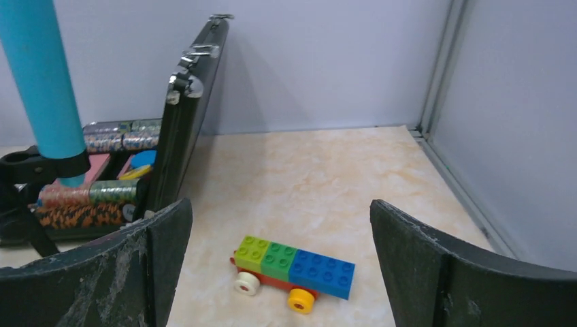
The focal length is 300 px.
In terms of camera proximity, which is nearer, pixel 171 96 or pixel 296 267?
pixel 171 96

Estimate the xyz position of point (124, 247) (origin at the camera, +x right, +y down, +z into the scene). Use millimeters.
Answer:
(-49, 24, 87)

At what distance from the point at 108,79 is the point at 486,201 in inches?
28.86

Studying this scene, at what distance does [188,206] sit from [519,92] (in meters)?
0.47

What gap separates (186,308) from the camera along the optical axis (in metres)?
0.32

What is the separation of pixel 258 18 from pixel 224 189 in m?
0.31

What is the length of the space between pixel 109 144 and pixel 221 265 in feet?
1.11

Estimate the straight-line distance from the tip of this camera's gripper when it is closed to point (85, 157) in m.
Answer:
0.20

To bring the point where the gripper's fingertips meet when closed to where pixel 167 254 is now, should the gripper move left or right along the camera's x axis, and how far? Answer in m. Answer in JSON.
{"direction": "left", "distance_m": 0.044}

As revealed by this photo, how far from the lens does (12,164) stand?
22.3cm

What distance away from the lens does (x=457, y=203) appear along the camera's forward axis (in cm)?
43.8

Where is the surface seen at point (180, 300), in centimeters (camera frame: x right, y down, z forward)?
(-12.3, 15.3, 33.1)

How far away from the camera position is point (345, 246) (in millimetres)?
384

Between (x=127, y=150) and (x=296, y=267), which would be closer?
(x=296, y=267)

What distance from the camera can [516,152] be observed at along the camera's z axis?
0.42 m

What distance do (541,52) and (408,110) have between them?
284 mm

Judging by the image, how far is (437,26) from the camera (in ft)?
1.79

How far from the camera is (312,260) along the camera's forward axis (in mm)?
314

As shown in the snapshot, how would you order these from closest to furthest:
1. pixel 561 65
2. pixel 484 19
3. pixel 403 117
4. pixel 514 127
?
pixel 561 65 → pixel 514 127 → pixel 484 19 → pixel 403 117

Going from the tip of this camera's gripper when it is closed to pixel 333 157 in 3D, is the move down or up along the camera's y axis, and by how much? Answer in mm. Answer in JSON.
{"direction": "up", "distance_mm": 36}

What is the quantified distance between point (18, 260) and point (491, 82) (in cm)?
72.8

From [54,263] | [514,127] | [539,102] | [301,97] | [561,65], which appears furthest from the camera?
[301,97]

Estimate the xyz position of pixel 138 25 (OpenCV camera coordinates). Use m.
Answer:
(-0.269, -0.250, 0.521)

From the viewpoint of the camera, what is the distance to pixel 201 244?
1.293ft

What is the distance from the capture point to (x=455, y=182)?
1.634 feet

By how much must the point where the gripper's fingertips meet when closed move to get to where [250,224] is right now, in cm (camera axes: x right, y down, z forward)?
(-5.1, 6.3, 27.0)
